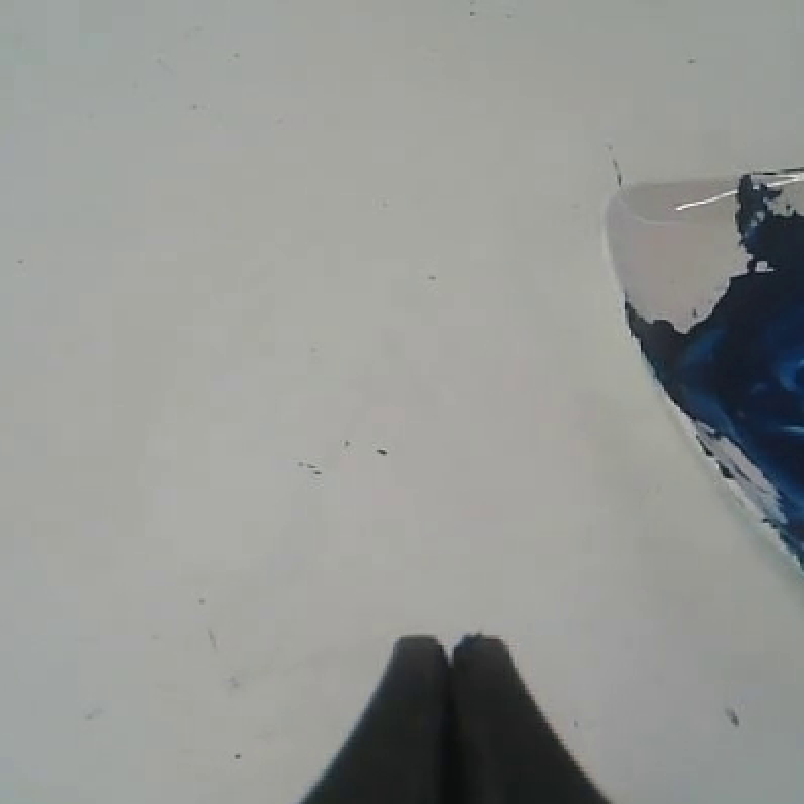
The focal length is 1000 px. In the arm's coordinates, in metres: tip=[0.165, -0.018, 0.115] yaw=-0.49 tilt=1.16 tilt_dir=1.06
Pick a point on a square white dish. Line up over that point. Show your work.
Square white dish: at (668, 216)
Spot straight below the gripper: below the picture
Offset right in the picture ≈ 0.101 m
Offset up in the picture ≈ 0.300 m
Picture right, in the arm's axes = (cos(yaw), sin(yaw)) = (cos(-0.49), sin(-0.49)) = (0.882, -0.471)
Picture up, in the arm's axes = (-sin(yaw), cos(yaw)) = (0.471, 0.882)
Move = offset right * picture right + offset up * picture up = 0.101 * (0.882, -0.471) + 0.300 * (0.471, 0.882) = (0.230, 0.217) m
New position = tip + move = (0.165, -0.018) + (0.230, 0.217) = (0.395, 0.199) m
Distance to move = sqrt(0.230^2 + 0.217^2) = 0.316 m
Already lined up (within 0.02 m)? 0.316 >= 0.02, so no
